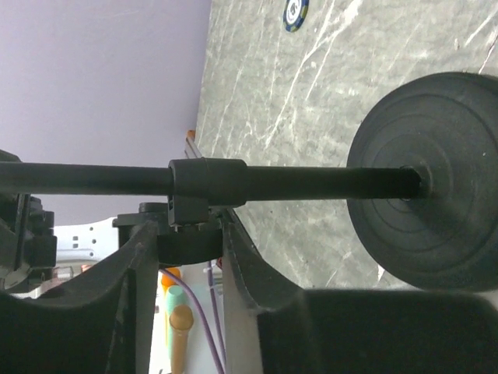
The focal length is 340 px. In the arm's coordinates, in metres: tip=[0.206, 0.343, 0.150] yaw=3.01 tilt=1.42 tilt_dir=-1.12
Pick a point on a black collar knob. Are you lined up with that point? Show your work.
Black collar knob: pixel (188, 241)
Spot straight below the gripper: (192, 227)
Error right in the image: about 0.009 m
Error up in the image: about -0.006 m
Image right, in the arm's axes = (cos(yaw), sin(yaw)) = (cos(3.01), sin(3.01)) = (-0.991, 0.131)
Image up, in the arm's axes = (-sin(yaw), cos(yaw)) = (-0.131, -0.991)
Move = error right * image right + error up * image up = 0.009 * (-0.991, 0.131) + (-0.006) * (-0.131, -0.991) = (-0.008, 0.007) m
New position = tip + move = (0.206, 0.343) + (-0.008, 0.007) = (0.198, 0.350) m
Distance to move = sqrt((-0.008)^2 + 0.007^2) = 0.011 m
Lined up (within 0.02 m)? 0.011 < 0.02, so yes
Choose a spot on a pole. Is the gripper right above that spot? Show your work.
Pole: pixel (87, 178)
Spot straight below the gripper: (192, 227)
Error right in the image: about 0.003 m
Error up in the image: about 0.021 m
Image right, in the arm's axes = (cos(yaw), sin(yaw)) = (cos(3.01), sin(3.01)) = (-0.991, 0.131)
Image up, in the arm's axes = (-sin(yaw), cos(yaw)) = (-0.131, -0.991)
Move = error right * image right + error up * image up = 0.003 * (-0.991, 0.131) + 0.021 * (-0.131, -0.991) = (-0.006, -0.020) m
New position = tip + move = (0.206, 0.343) + (-0.006, -0.020) = (0.200, 0.323) m
Distance to move = sqrt((-0.006)^2 + (-0.020)^2) = 0.021 m
Lined up (within 0.02 m)? 0.021 >= 0.02, so no
